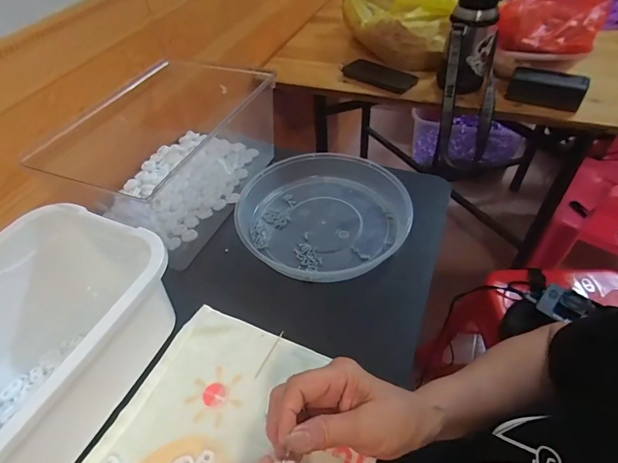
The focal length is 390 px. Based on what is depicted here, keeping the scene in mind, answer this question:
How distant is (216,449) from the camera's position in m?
0.359

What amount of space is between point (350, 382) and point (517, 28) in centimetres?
77.8

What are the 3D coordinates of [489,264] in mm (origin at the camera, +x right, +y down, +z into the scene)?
(678, 125, 1475)

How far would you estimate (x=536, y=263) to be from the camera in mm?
1200

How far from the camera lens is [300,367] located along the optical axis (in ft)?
1.339

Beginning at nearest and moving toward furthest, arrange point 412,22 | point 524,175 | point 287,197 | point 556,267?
point 287,197, point 412,22, point 556,267, point 524,175

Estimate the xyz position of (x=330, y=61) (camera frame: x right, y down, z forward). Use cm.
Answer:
(5.4, -43.2, 98.8)

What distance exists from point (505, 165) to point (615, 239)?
662mm

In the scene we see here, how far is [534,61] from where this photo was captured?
0.765m

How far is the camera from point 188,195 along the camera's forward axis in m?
0.591

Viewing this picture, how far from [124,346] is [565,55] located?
2.956ft

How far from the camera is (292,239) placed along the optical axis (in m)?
0.539

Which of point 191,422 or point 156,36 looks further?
point 156,36

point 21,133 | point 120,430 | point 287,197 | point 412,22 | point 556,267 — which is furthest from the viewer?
point 556,267

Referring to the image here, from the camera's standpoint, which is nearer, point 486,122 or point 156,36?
point 156,36

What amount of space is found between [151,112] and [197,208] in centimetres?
22.7

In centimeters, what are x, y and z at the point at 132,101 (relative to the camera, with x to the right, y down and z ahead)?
(-27.9, -20.5, 61.2)

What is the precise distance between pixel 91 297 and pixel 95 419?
0.172 metres

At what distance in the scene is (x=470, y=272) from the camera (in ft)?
4.826

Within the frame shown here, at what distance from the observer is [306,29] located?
1113mm

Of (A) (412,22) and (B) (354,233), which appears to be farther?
(A) (412,22)

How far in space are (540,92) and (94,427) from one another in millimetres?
890

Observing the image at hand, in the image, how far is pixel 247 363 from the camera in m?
0.414
